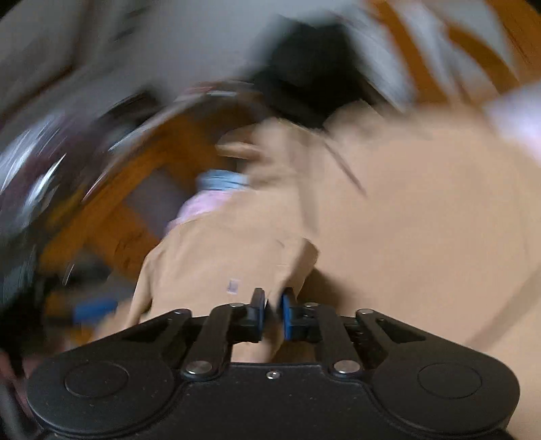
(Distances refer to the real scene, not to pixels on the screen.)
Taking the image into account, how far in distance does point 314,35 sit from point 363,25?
0.524ft

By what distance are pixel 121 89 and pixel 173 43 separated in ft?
3.431

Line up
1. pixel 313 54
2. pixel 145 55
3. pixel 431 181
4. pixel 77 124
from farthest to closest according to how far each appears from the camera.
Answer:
pixel 145 55 → pixel 313 54 → pixel 77 124 → pixel 431 181

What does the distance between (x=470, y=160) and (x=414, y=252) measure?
13.7 cm

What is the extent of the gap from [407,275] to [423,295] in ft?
0.086

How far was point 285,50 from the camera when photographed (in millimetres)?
585

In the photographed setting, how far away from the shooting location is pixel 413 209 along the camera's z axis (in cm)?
23.5

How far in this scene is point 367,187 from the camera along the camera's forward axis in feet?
0.949

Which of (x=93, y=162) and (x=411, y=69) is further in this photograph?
(x=93, y=162)

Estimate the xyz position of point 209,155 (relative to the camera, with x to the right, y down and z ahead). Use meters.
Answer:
(-0.166, -0.199, 0.620)

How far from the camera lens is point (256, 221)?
1.190 feet

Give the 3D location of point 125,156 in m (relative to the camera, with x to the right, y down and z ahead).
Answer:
(-0.323, -0.167, 0.469)

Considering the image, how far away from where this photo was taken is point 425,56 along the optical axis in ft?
0.823

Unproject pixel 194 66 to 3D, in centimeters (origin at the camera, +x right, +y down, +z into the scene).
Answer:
(-81.5, -170.9, 211.6)

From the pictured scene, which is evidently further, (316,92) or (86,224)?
(316,92)

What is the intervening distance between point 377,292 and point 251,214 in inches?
8.97

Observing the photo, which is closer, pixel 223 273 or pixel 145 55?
pixel 223 273

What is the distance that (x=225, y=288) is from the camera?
0.304 metres

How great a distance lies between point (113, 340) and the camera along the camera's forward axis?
5.9cm

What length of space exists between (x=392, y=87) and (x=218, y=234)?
25.14 inches

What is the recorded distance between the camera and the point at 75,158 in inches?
13.96

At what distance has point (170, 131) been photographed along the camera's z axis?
556 millimetres

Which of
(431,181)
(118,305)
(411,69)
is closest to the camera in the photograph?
(431,181)
